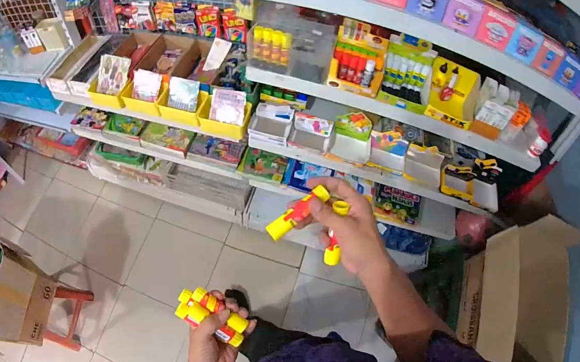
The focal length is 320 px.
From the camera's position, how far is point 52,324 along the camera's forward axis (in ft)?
3.626

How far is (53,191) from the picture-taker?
5.028ft

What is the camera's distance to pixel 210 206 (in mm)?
1457

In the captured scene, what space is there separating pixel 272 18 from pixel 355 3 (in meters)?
0.376

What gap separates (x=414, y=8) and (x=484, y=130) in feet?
1.266

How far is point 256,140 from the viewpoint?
3.492ft

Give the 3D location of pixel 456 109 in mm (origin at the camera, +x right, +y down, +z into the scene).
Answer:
(475, -192, 778)

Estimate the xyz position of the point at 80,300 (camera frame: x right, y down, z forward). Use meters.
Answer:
(-0.986, 0.599, 1.190)

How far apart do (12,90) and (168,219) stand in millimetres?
1147

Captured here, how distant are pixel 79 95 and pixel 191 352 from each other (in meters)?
1.086

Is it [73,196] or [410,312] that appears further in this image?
[73,196]

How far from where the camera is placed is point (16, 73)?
3.228ft

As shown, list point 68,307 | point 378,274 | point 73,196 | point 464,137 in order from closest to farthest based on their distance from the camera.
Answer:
point 378,274 < point 464,137 < point 68,307 < point 73,196

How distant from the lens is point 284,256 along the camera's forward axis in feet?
5.195

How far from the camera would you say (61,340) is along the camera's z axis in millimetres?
1064

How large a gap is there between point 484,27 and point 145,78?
1.055m

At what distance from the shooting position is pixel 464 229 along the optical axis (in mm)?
1141

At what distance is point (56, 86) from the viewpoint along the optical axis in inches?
39.52

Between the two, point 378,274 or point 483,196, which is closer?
point 378,274

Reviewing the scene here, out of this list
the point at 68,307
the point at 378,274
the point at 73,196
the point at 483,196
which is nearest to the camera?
the point at 378,274

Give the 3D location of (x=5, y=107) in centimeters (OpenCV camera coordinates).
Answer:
(-178.8, -46.9, 135.2)

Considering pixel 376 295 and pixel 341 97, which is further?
pixel 341 97

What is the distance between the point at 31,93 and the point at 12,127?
28.23 inches
